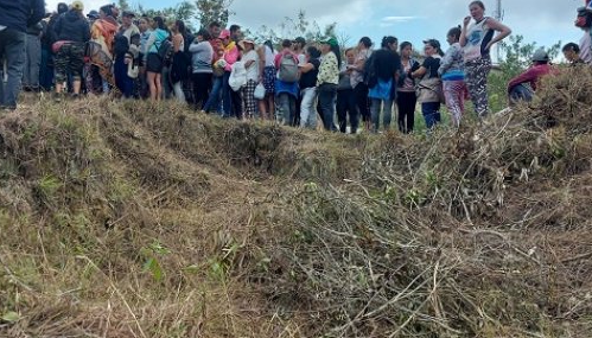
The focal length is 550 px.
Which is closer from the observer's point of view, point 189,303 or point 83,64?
point 189,303

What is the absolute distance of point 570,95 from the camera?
16.7 ft

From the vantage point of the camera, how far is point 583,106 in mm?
5014

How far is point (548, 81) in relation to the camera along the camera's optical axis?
533cm

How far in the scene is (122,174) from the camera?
4.74 m

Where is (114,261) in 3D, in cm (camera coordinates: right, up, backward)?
(-120, -61, -358)

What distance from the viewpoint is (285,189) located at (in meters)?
4.82

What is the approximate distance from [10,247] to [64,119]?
1591mm

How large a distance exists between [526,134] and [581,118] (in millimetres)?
528

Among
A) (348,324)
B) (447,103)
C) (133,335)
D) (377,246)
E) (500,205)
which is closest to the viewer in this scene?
(133,335)

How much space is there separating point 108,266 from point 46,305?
1.05m

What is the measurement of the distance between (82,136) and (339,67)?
4386mm

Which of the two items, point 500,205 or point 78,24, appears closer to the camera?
point 500,205

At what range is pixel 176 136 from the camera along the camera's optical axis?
638 centimetres

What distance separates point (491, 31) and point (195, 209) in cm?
390

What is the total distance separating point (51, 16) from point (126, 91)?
1.97 m

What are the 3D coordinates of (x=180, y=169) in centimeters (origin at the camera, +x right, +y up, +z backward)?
(-118, 0, -557)

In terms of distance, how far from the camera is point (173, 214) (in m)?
4.67

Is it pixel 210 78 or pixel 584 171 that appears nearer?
pixel 584 171

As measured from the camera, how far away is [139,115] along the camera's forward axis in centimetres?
617

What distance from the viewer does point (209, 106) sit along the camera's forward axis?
856 cm

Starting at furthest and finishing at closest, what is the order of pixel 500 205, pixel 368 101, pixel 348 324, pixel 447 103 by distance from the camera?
1. pixel 368 101
2. pixel 447 103
3. pixel 500 205
4. pixel 348 324

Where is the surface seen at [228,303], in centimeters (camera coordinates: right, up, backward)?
(-40, -78, -321)
